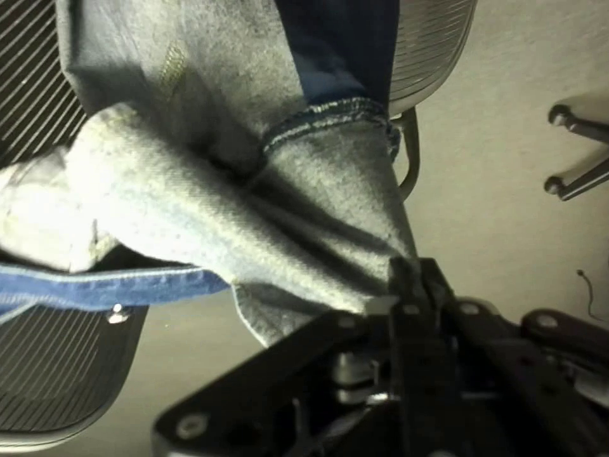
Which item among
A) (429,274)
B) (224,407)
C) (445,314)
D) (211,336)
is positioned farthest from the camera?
(211,336)

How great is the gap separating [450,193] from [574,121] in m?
0.472

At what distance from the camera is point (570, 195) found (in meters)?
1.672

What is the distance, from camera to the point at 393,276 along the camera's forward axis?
0.151m

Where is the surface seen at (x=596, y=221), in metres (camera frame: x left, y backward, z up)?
(-1.271, -1.971, 0.031)

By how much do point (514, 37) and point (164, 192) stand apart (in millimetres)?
1377

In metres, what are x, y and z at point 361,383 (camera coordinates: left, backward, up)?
(-0.015, -0.123, -0.041)

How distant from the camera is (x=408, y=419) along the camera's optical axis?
0.078 meters

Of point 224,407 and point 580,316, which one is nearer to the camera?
point 224,407

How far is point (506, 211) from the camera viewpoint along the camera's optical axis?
1.854 metres

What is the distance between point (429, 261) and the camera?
0.158 meters

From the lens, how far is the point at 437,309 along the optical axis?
132 millimetres

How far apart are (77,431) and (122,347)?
102 millimetres

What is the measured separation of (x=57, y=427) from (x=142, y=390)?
244.0cm

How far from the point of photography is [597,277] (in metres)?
2.344

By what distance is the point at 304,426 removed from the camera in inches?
4.25

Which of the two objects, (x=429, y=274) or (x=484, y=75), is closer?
(x=429, y=274)
